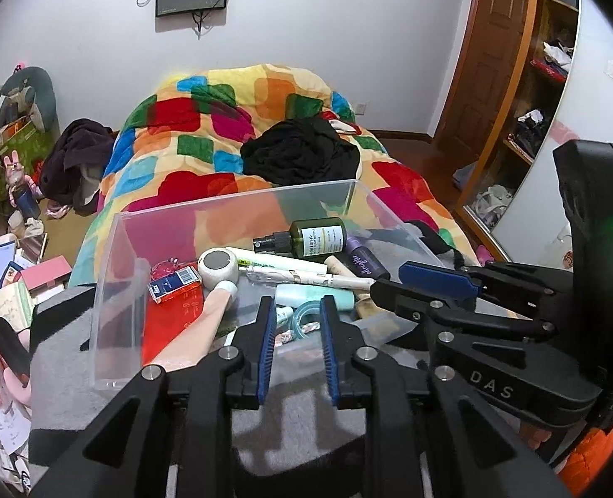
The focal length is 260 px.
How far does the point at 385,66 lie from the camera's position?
1535mm

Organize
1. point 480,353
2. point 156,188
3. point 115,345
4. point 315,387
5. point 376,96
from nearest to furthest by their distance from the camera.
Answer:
point 480,353 → point 115,345 → point 315,387 → point 156,188 → point 376,96

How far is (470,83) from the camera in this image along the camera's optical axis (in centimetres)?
146.6

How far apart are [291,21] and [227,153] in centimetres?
122.8

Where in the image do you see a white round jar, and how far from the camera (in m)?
(217, 264), 0.229 m

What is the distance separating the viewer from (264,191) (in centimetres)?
23.9

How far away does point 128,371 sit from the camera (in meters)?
0.134

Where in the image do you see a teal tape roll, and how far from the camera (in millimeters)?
(307,315), 216 millimeters

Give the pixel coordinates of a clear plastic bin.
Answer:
[232, 204]

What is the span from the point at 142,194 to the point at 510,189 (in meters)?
1.863

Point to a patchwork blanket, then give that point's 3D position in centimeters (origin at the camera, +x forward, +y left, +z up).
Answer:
[223,137], at (64.5, 23.0, 31.1)

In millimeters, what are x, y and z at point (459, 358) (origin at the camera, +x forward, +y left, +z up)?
(76, -56, -41)

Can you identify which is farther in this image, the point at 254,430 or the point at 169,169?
the point at 169,169

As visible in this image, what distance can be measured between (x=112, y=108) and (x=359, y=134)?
4.894ft

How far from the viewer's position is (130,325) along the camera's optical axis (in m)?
0.167

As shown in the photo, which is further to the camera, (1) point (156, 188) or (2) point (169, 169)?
(2) point (169, 169)

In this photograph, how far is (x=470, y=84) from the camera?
1.472m

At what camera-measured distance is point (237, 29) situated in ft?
3.461

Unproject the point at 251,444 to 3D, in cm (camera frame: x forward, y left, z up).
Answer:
(14.0, 3.8, -13.9)

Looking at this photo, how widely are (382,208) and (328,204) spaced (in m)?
0.063

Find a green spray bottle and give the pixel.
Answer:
(316, 237)

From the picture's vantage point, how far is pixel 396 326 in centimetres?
19.3
